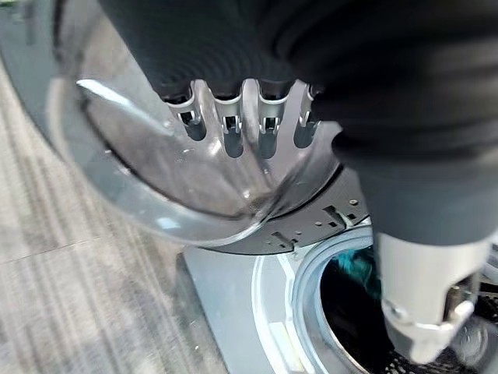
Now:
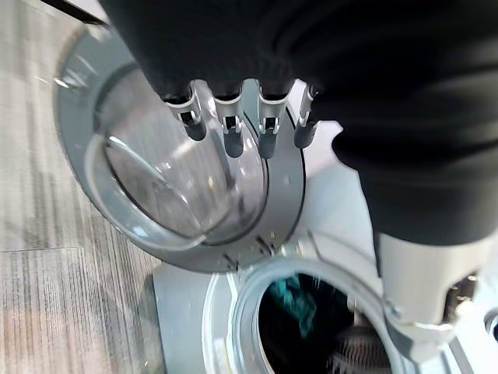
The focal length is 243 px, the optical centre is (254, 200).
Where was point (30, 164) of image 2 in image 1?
[7, 148]
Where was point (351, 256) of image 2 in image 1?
hidden
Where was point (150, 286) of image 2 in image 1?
[183, 266]
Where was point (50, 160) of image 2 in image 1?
[31, 138]
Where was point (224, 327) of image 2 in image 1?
[281, 309]
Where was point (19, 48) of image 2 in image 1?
out of view
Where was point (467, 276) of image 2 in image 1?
on the gripper
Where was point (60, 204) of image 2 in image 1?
[57, 192]
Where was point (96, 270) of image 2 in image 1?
[120, 261]
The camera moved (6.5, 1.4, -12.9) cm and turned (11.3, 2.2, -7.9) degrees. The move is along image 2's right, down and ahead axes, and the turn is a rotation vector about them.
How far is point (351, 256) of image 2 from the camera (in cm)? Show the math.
Match in image 1: hidden, so can't triangulate
Estimated depth ≈ 39.3 cm
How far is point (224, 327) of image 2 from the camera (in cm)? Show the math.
Match in image 1: (281, 309)
Lens distortion: small
With the camera's turn undone = (281, 309) rotated by (-11.3, -2.2, 7.9) degrees = (254, 375)
Shift in y = 375 − 327 = 48 px
Pixels from centre = 375 − 200 = 175 px
Depth = (focal length × move down − pixels from centre × move ahead) / shift = (243 × 1.4 − 175 × (-12.9)) / 48 = (340.2 − (-2257.5)) / 48 = 2597.7 / 48 = 54.1 cm
